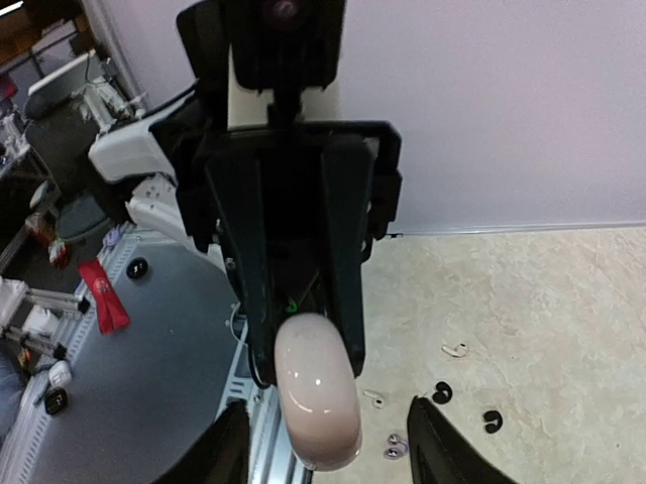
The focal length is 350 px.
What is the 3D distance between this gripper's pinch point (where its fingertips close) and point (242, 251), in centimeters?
5.7

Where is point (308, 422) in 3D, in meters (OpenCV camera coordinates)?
(-0.004, 0.044, 0.075)

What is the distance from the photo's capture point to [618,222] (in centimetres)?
49.5

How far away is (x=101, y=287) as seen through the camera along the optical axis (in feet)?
1.913

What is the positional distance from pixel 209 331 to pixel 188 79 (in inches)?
15.12

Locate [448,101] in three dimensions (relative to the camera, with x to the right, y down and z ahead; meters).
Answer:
(0.169, -0.190, 0.422)

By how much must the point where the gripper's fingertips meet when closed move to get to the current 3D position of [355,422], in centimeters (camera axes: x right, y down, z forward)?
(0.7, -0.7, -1.5)

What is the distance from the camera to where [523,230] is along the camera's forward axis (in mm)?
500

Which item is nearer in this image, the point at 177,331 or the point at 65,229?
the point at 177,331

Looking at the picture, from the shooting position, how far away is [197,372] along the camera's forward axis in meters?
0.444

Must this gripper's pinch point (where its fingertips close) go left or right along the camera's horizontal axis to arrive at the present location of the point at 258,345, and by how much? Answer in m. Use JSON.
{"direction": "left", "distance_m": 0.020}

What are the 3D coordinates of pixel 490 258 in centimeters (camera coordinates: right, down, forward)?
(24.9, 2.7, 47.8)

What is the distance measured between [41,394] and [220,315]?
40.6cm

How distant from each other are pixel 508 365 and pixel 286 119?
0.384 meters

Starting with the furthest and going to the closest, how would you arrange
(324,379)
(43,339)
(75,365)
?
(43,339)
(75,365)
(324,379)

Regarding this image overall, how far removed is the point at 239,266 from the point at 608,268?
0.556 metres

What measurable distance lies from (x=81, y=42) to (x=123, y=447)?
381.4cm

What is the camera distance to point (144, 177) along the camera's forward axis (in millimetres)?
408

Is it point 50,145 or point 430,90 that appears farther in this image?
point 50,145

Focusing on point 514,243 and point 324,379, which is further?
point 514,243

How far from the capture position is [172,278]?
1.935 feet

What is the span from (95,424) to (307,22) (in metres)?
0.584

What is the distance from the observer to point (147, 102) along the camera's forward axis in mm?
483

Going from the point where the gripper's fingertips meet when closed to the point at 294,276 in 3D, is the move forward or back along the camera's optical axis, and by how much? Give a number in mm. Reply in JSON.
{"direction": "forward", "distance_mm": 56}

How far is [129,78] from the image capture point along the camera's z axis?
0.442 m

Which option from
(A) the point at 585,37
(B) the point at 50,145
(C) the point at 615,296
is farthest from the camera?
(B) the point at 50,145

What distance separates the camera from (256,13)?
8.5 cm
